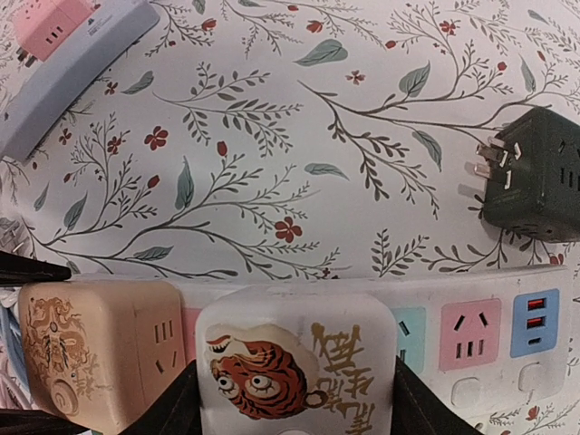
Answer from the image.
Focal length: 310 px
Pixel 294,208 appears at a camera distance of 17 cm.
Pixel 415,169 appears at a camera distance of 17 cm.
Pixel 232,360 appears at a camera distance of 8 cm.
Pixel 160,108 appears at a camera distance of 19 cm.
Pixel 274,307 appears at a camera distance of 8 cm.
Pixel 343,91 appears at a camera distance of 18 cm.
